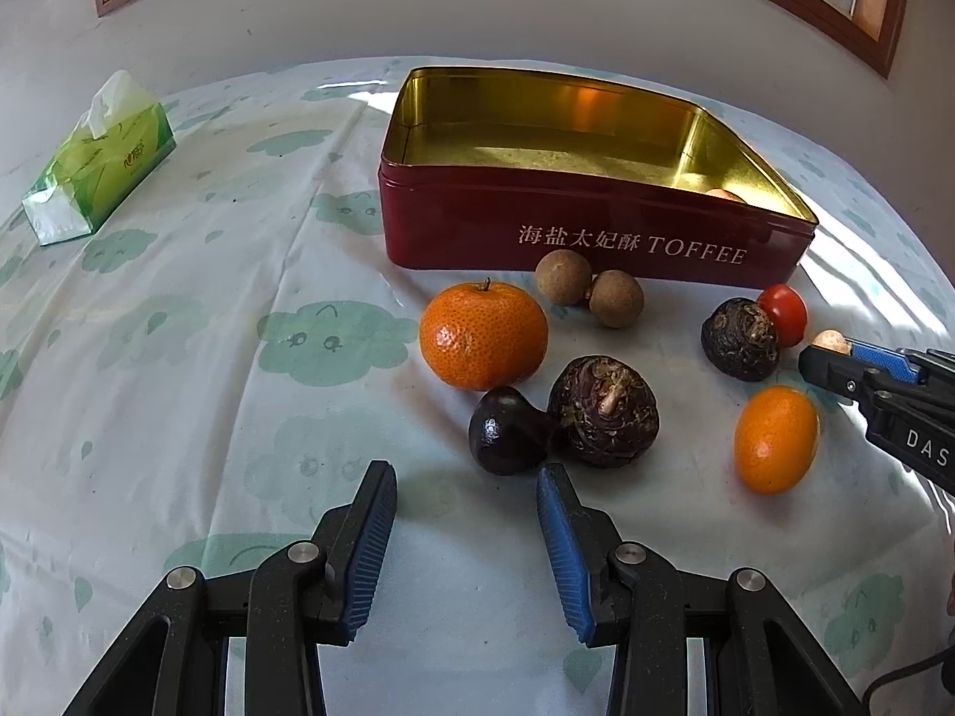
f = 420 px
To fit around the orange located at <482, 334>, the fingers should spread 41 millimetres.
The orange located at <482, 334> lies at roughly 127 millimetres from the camera.
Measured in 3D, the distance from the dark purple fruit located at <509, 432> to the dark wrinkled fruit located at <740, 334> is 109 millimetres.
